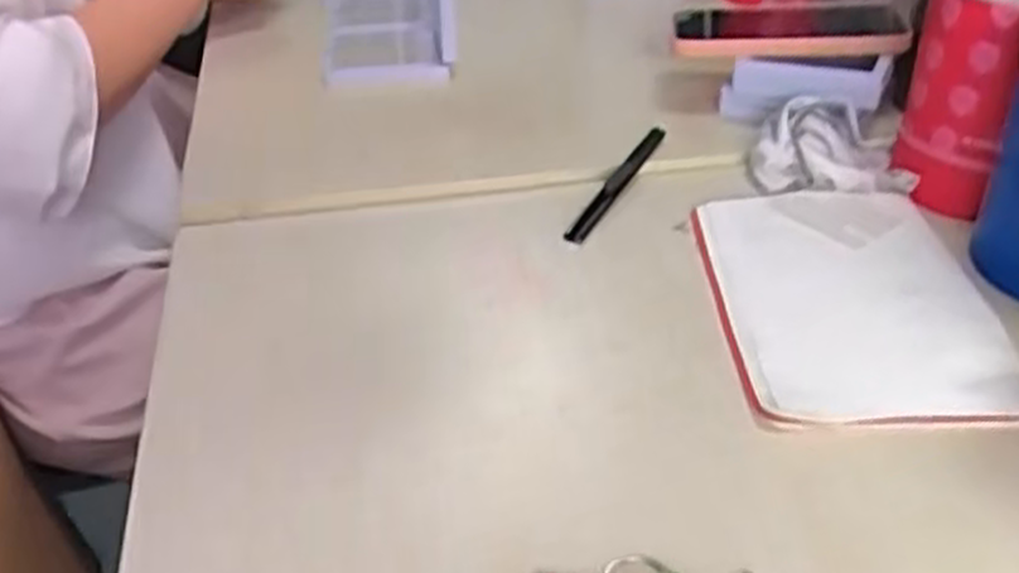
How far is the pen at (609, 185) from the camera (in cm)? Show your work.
Edges: (660, 127), (568, 242)
Physical size across the line of sight ≈ 8.8 cm
Apparent size = √((660 - 568)² + (242 - 127)²) = 147 px
Focal length ≈ 1000 px
Depth = focal length × physical size / apparent size = 1000 × 8.8 / 147 = 59.9 cm
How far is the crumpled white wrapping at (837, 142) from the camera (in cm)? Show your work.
Edges: (749, 175), (917, 176)
Physical size across the line of sight ≈ 10.0 cm
Apparent size = √((917 - 749)² + (176 - 175)²) = 168 px
Depth = focal length × physical size / apparent size = 1000 × 10.0 / 168 = 59.5 cm
